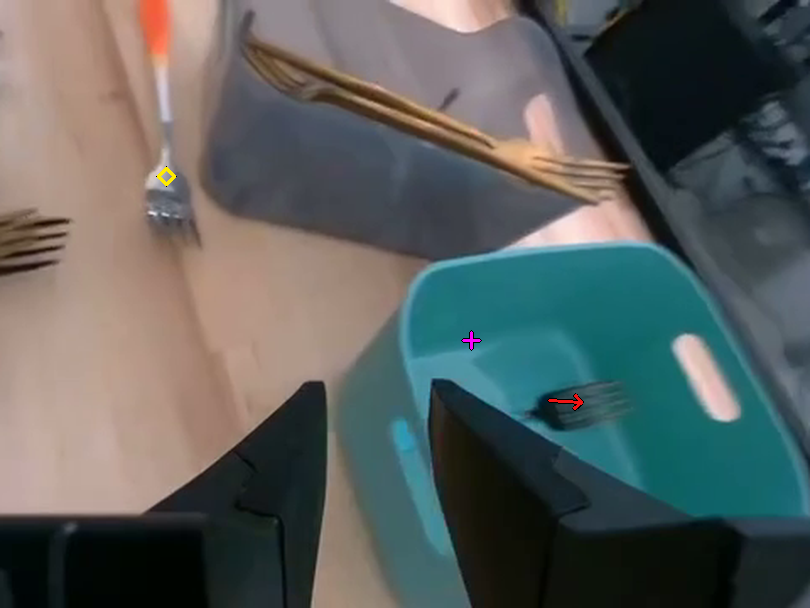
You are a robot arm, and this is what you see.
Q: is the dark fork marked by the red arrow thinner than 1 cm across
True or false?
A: False.
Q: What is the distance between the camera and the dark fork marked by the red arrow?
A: It's about 31.0 cm away.
